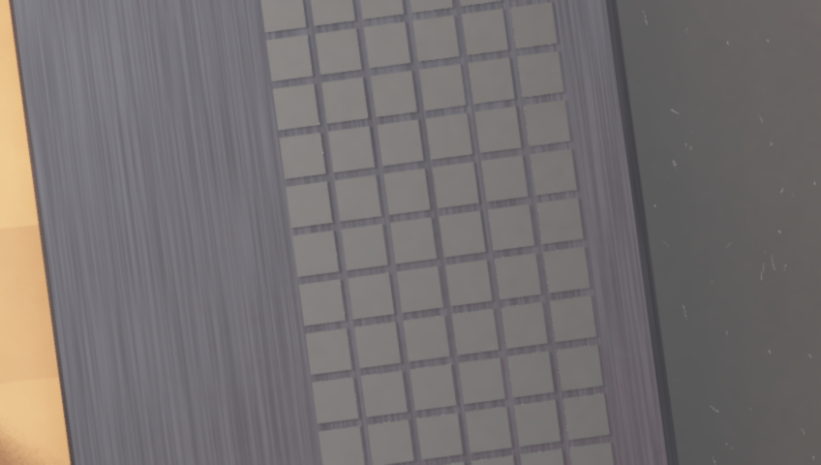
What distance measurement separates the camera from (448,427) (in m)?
1.17

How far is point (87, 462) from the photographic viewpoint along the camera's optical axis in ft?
3.84

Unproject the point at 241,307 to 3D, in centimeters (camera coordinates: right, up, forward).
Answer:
(-6.5, -2.9, 117.2)

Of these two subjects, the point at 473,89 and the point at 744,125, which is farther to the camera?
the point at 473,89

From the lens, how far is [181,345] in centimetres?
117.2

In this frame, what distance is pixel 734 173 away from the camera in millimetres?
1102

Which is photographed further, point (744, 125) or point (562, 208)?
point (562, 208)

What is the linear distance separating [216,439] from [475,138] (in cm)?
15.3

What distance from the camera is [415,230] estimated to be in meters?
1.17

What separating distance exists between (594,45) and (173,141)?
0.547 ft

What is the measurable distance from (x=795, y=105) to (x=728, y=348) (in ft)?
0.35

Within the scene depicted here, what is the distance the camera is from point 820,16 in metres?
1.04

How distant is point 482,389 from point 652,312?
0.235ft

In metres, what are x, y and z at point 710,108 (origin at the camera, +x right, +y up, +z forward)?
(0.110, 0.045, 1.111)

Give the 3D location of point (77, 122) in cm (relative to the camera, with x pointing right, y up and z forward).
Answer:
(-12.8, 4.2, 117.2)

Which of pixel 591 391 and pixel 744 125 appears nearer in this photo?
pixel 744 125

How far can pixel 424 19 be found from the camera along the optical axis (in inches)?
46.13

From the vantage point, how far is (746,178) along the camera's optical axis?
1.09 meters

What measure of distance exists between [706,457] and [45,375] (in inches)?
10.16

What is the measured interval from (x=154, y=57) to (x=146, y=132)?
2.9 centimetres

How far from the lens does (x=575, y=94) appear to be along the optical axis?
3.847 ft
